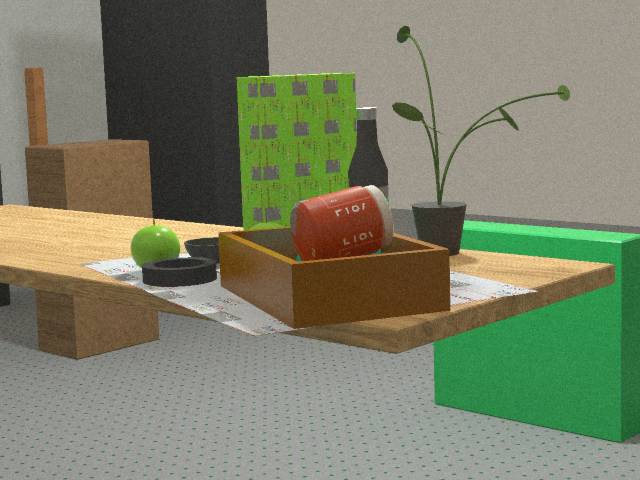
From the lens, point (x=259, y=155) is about 1.79 m away.
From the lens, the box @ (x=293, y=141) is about 1.83 m away.
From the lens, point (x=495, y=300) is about 1.47 m away.
